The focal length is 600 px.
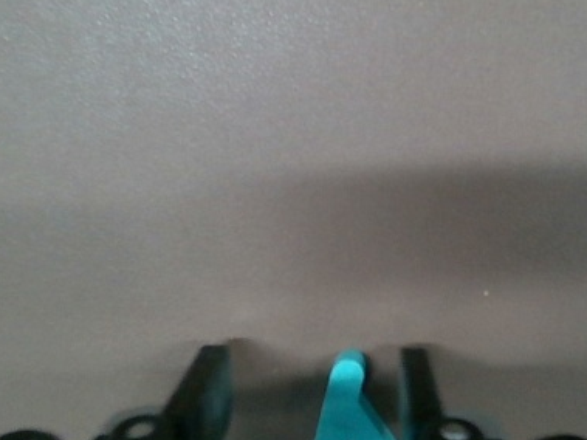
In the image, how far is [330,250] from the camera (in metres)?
0.160

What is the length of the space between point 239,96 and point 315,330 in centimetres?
6.5

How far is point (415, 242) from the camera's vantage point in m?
0.156

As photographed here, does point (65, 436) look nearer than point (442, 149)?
No

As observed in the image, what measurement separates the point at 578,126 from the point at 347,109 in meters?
0.059

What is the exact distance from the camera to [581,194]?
0.481 ft

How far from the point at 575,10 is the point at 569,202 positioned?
49mm

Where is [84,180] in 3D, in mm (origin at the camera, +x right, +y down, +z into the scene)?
(-56, -11, 168)

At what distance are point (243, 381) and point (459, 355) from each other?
0.193 feet

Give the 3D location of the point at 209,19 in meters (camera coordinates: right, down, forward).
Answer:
(-0.022, -0.052, 0.155)

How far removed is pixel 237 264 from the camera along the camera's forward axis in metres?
0.165

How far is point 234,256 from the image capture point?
0.540 feet

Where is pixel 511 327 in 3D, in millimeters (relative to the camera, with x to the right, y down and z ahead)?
(57, 28, 155)

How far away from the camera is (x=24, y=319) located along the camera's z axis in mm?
178

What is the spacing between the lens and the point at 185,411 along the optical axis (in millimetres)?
132

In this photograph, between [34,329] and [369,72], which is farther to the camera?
[34,329]

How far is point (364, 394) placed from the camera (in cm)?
16.5

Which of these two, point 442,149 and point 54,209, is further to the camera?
point 54,209

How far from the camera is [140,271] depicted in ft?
0.557

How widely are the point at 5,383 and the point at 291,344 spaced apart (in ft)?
0.271

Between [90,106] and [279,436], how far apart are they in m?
0.103
